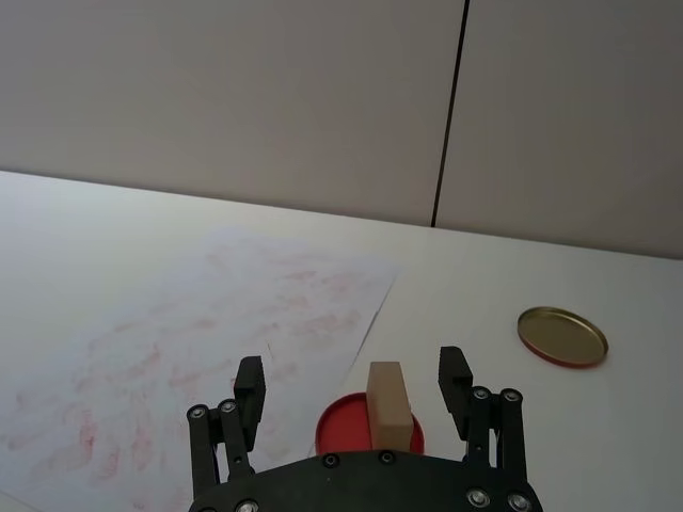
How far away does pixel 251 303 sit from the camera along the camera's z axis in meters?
0.359

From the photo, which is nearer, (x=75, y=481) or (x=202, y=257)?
(x=75, y=481)

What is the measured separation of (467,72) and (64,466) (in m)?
0.437

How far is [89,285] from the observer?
1.222 ft

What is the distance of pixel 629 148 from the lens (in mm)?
407

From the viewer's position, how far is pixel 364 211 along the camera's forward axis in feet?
1.652

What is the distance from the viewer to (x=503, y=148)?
1.416ft

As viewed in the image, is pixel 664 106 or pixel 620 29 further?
pixel 664 106

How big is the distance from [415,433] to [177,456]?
139 mm

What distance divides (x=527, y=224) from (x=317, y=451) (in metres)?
0.353

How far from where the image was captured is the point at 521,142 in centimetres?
42.5

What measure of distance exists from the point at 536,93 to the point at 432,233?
0.172 metres

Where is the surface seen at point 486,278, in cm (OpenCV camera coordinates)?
(14.1, 2.2, 40.5)

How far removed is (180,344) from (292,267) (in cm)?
13.2

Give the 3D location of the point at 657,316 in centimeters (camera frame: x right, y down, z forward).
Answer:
(28.0, 5.3, 36.7)

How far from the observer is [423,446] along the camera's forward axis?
0.245 meters

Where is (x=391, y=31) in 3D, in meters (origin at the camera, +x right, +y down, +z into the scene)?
(0.048, -0.213, 0.395)

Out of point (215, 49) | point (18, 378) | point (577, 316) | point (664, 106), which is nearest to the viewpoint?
point (18, 378)

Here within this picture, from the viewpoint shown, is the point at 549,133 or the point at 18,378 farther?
the point at 549,133

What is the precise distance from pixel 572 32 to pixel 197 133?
396 mm

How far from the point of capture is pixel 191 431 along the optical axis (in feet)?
0.460

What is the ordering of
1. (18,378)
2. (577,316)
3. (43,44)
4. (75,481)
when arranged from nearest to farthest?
(75,481), (18,378), (577,316), (43,44)

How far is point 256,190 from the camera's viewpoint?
51.6cm
